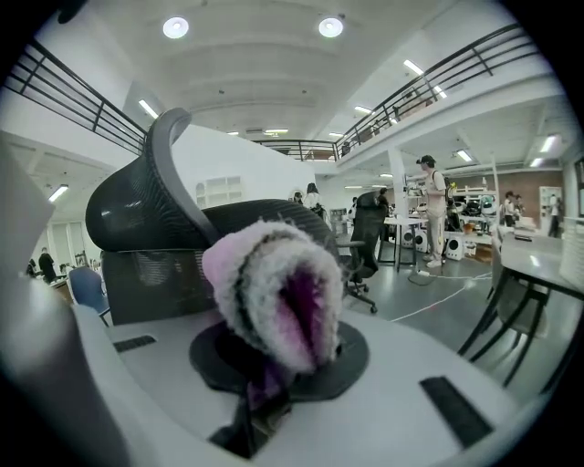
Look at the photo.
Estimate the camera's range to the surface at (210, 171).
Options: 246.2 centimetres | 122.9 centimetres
246.2 centimetres
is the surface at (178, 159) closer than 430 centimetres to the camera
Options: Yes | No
Yes
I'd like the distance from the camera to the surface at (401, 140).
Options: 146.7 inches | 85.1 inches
85.1 inches
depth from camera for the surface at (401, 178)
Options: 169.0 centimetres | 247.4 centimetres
247.4 centimetres
